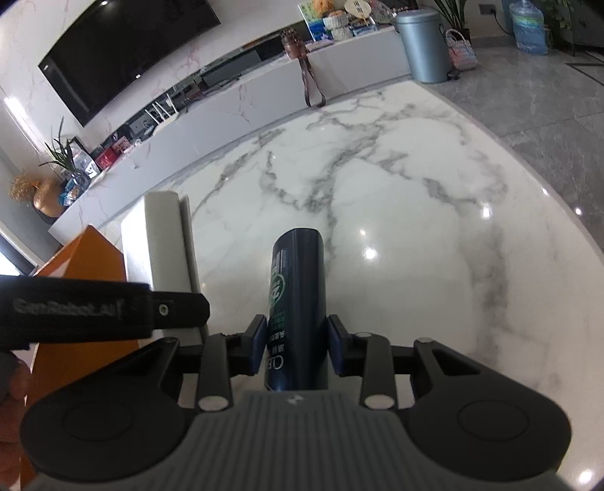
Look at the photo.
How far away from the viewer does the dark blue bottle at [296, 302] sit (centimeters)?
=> The dark blue bottle at [296, 302] has a depth from the camera of 13.2 centimeters.
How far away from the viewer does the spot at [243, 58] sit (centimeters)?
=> The spot at [243, 58] has a depth from the camera of 146.7 centimeters.
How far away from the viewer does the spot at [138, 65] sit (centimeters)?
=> The spot at [138, 65] has a depth from the camera of 125.1 centimeters.
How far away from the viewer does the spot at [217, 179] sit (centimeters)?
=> The spot at [217, 179] has a depth from the camera of 41.2 centimeters.
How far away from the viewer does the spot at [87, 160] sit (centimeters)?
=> The spot at [87, 160] has a depth from the camera of 170.1 centimeters.
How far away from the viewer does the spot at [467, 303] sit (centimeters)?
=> The spot at [467, 303] has a depth from the camera of 16.1 centimeters.
